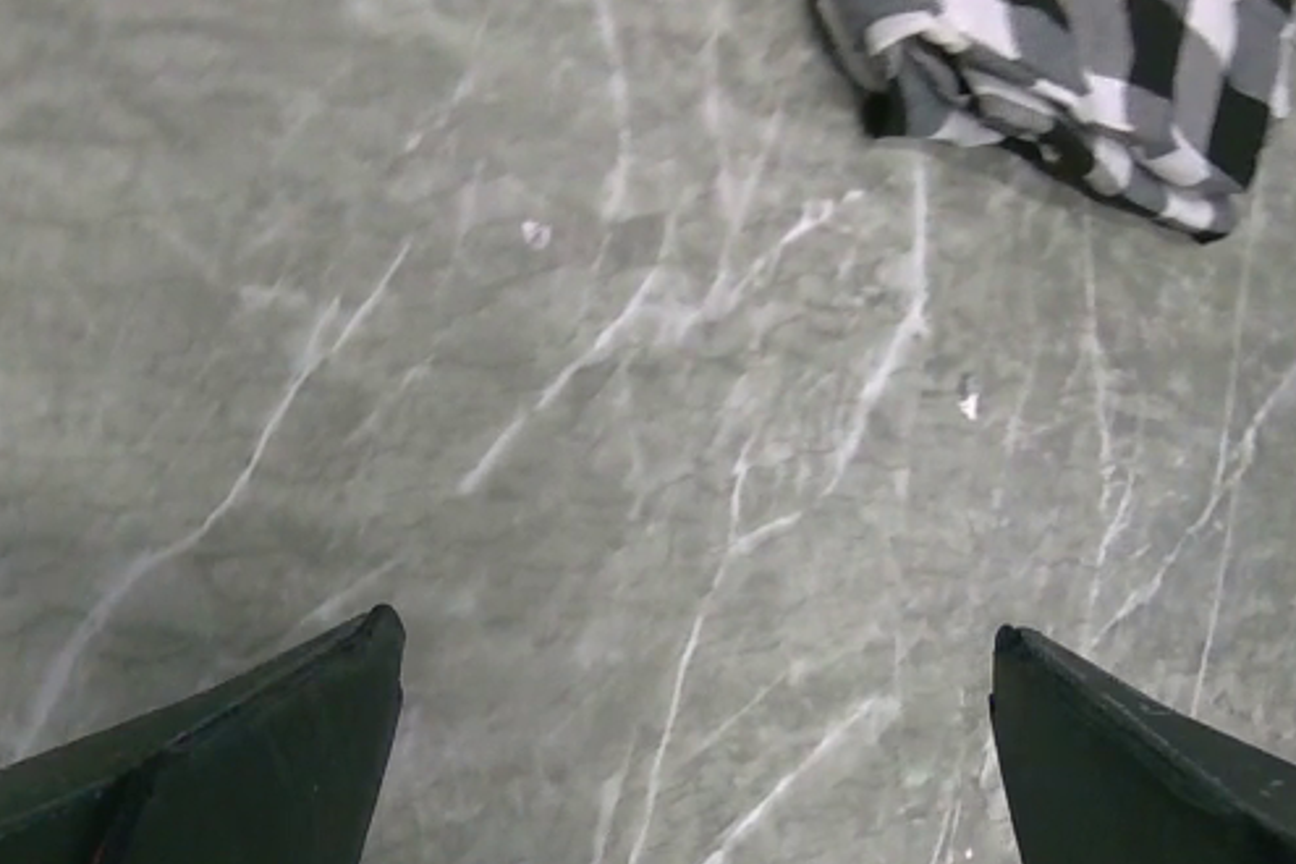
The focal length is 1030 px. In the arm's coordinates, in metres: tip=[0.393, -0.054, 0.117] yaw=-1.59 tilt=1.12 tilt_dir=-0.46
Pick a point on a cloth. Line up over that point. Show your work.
Cloth: at (1095, 32)
Spot straight below the gripper: (399, 623)
Offset right in the picture ≈ 0.225 m
Offset up in the picture ≈ 0.206 m
Picture right, in the arm's axes = (cos(yaw), sin(yaw)) = (cos(-1.59), sin(-1.59)) = (-0.019, -1.000)
Picture up, in the arm's axes = (-sin(yaw), cos(yaw)) = (1.000, -0.019)
Move = offset right · picture right + offset up · picture up = 0.225 · (-0.019, -1.000) + 0.206 · (1.000, -0.019) = (0.202, -0.229) m
Goal = tip + move = (0.393, -0.054) + (0.202, -0.229) = (0.595, -0.283) m
Distance to move = √(0.202² + (-0.229)²) = 0.305 m
Already lined up (within 0.02 m)? 0.305 ≥ 0.02, so no
